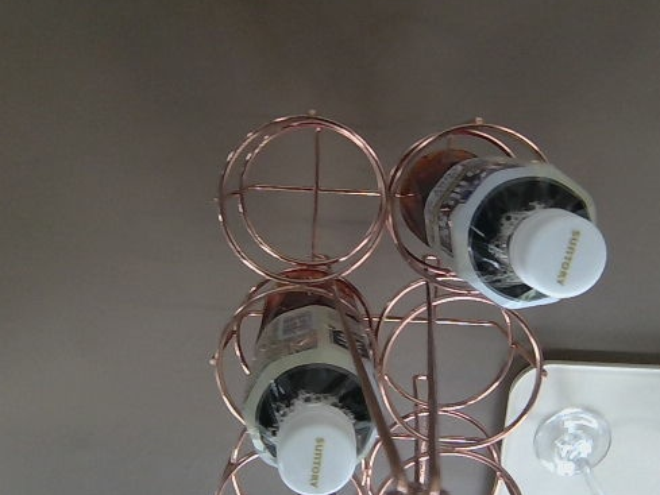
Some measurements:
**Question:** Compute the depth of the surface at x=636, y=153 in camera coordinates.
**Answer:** 0.461 m

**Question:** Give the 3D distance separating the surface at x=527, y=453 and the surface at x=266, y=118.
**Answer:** 0.348 m

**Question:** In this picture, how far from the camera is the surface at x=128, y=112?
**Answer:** 0.451 m

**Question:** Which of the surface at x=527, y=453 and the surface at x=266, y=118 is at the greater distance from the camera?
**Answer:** the surface at x=527, y=453

